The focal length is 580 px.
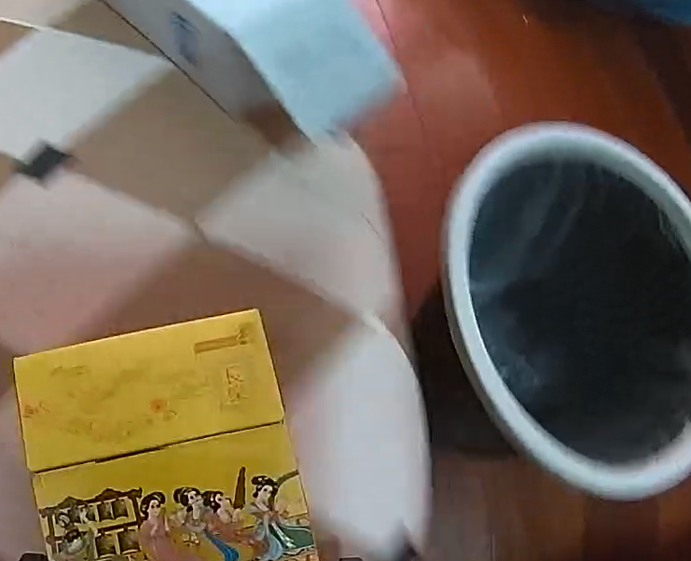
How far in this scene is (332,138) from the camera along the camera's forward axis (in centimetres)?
15.7

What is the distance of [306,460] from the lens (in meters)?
0.126

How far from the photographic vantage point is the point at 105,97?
0.151 meters

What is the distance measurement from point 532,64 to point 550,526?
61.8cm

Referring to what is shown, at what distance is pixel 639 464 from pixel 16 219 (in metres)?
0.374

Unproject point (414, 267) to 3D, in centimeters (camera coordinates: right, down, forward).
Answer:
(7.6, -1.5, 63.0)

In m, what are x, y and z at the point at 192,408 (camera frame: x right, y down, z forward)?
(-0.031, 0.026, 0.111)

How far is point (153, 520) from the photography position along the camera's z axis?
0.326ft

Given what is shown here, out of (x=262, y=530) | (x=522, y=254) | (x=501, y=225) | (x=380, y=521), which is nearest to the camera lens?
(x=262, y=530)

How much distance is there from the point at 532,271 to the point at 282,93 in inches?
18.05

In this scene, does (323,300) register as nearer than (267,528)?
No

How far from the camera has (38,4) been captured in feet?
0.533

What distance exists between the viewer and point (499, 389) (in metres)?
0.317

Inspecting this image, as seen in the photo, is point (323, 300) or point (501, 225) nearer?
point (323, 300)

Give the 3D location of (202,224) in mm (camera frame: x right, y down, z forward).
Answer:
(-35, -15, 141)

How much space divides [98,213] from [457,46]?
0.745 meters

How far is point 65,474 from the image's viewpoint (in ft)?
0.324

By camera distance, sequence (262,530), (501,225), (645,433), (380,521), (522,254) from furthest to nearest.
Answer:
(522,254) > (501,225) > (645,433) > (380,521) > (262,530)

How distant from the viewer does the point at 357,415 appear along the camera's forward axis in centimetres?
13.3

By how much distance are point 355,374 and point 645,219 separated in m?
0.385

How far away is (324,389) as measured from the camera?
0.133 metres

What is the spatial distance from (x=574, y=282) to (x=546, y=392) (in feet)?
0.393

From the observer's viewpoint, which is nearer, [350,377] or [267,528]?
[267,528]
